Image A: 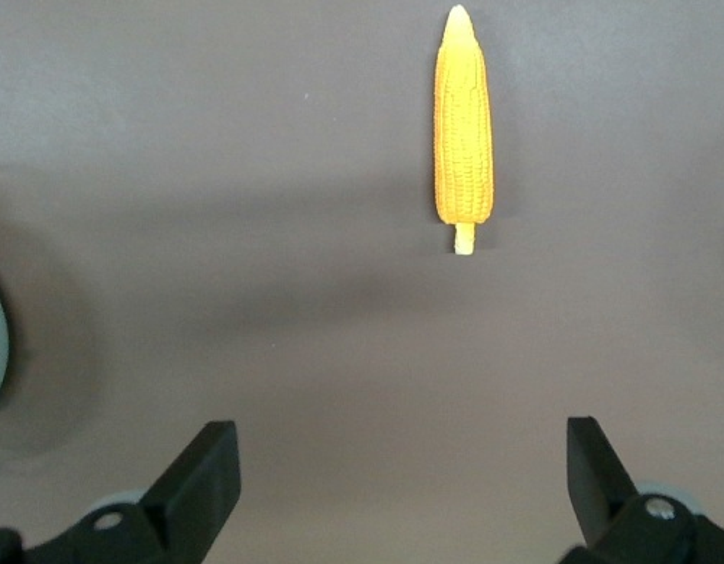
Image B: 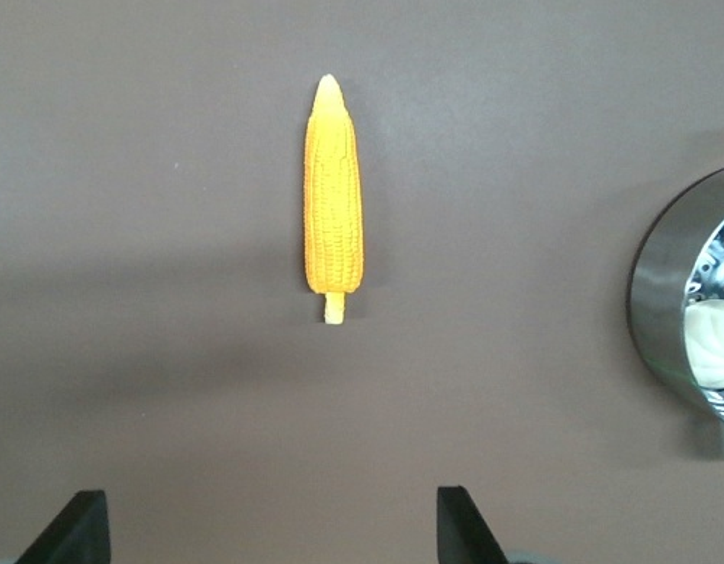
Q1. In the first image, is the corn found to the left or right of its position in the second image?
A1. right

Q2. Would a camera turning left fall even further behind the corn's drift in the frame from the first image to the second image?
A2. no

